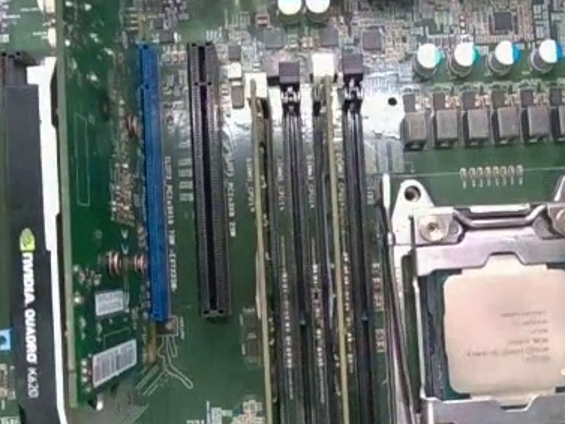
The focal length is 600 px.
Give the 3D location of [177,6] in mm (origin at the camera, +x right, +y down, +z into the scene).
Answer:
(-36, -70, 210)

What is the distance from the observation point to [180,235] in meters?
0.20

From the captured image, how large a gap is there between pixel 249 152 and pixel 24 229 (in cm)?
8.7

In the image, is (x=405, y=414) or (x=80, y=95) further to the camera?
(x=405, y=414)

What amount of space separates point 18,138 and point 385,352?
0.411 feet

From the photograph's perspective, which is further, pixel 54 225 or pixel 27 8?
pixel 27 8

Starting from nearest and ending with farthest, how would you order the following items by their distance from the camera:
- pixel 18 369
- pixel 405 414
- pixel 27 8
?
pixel 18 369 < pixel 405 414 < pixel 27 8

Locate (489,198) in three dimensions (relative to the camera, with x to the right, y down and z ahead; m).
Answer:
(0.070, -0.005, 0.198)

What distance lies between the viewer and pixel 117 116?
16.8 cm

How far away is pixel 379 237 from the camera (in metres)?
0.20

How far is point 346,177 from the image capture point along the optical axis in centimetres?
20.0

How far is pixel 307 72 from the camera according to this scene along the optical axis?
0.668 ft

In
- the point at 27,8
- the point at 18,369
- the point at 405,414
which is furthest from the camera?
the point at 27,8

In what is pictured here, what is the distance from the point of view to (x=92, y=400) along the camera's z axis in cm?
14.5

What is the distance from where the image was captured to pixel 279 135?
0.20m

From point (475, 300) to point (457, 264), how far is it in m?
0.01

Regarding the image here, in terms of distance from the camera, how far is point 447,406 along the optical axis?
7.32 inches

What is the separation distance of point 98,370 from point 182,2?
129 mm

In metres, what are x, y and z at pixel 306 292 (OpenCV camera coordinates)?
(0.008, 0.027, 0.196)

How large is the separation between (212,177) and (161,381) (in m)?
0.07

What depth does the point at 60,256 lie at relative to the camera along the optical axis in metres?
0.13

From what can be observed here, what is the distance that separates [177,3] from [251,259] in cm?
9.1

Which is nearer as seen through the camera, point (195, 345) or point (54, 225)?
point (54, 225)
